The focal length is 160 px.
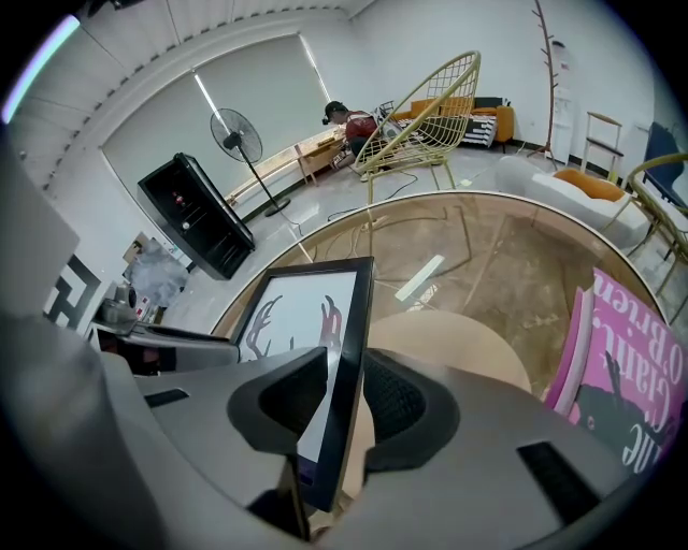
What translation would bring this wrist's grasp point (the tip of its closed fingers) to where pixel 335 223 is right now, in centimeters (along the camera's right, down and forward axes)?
(-0.7, -12.9, 16.2)

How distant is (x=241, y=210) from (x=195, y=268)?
1.22 metres

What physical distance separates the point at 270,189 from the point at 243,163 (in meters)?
0.59

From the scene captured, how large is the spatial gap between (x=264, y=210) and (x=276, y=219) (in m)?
0.79

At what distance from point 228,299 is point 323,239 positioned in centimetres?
120.6

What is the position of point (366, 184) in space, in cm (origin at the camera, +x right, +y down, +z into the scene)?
(21.5, -83.5, 149.0)

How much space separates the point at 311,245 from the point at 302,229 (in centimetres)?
112.6

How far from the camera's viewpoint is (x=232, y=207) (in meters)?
2.06

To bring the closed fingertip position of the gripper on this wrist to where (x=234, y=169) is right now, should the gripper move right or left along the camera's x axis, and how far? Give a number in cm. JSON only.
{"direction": "left", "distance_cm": 163.4}

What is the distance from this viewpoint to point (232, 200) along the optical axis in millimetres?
2040

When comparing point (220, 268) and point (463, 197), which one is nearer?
point (463, 197)

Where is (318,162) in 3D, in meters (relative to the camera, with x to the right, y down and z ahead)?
(-0.332, -1.383, 1.886)

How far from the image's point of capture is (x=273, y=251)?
1.26 m

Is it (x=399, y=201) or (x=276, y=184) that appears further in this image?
(x=276, y=184)

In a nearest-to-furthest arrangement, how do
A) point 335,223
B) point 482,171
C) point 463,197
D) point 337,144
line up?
1. point 463,197
2. point 335,223
3. point 482,171
4. point 337,144

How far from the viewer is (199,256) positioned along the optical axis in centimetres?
103.5

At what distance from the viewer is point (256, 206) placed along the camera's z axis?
2.23 meters

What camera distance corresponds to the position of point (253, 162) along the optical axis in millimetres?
1643

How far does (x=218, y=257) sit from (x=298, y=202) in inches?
44.08

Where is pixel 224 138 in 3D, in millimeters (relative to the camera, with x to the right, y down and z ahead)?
(-1381, -1505, 1301)

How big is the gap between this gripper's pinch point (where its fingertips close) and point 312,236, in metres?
0.20

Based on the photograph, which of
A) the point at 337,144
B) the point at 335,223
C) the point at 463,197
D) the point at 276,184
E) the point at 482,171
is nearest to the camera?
the point at 463,197

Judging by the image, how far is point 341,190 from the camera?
1.60 metres

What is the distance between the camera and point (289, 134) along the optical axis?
81.10 inches

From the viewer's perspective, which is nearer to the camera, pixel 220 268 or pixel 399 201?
pixel 399 201

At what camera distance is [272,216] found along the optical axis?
75.11 inches
